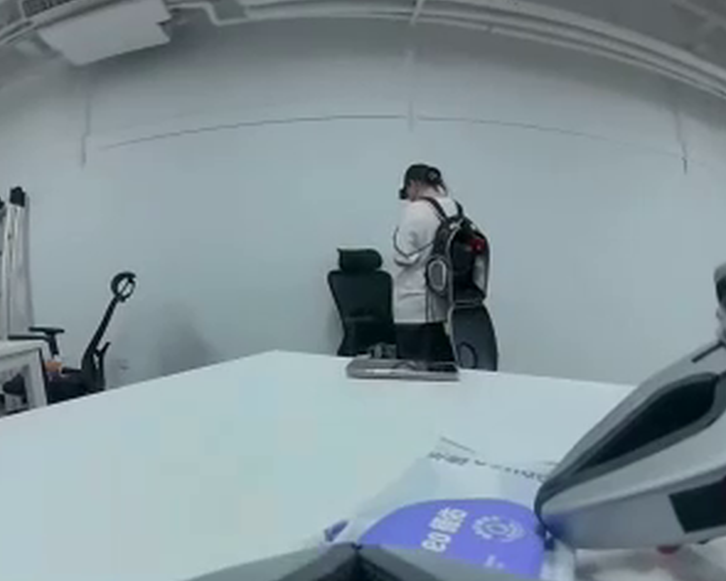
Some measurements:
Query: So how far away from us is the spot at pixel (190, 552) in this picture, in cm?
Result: 14.1 centimetres
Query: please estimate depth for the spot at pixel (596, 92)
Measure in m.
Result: 2.807 metres
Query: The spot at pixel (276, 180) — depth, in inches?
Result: 109.0 inches
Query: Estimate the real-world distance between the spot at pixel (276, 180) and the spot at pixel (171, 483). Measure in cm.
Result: 278.3 centimetres
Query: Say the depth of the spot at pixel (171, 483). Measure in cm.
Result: 20.3 centimetres
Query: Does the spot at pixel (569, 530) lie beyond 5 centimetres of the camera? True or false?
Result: true
